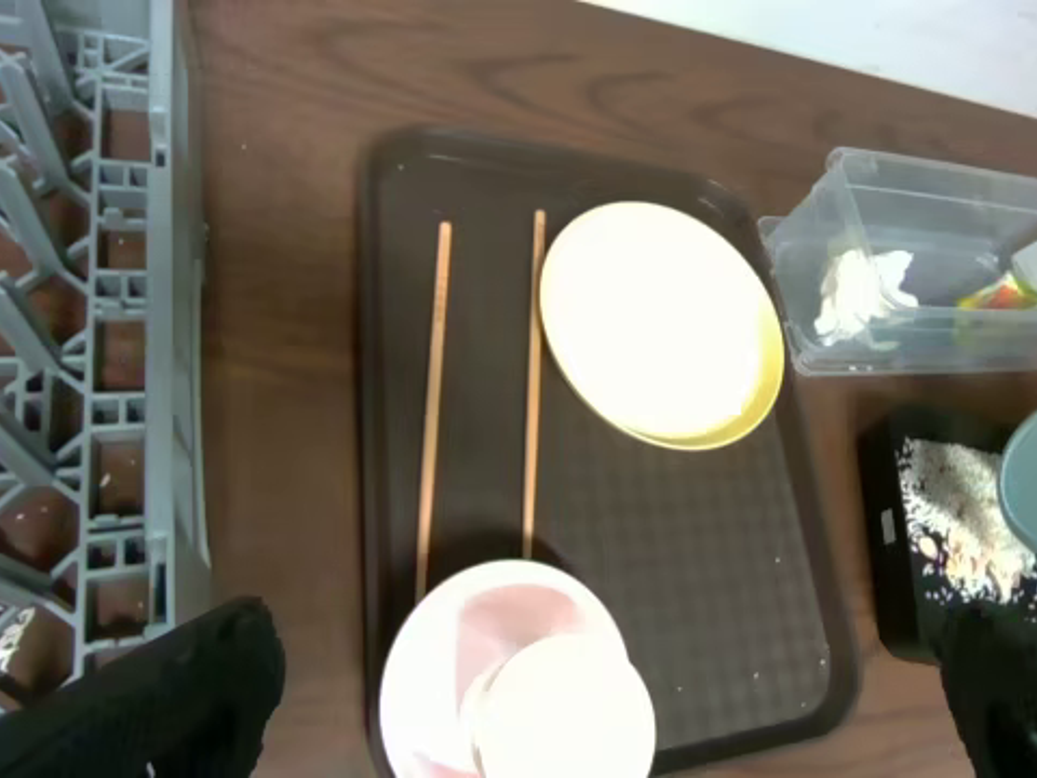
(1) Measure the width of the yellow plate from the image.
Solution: 18.4 cm or so.
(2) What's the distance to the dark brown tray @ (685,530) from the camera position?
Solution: 44.5 cm, roughly.
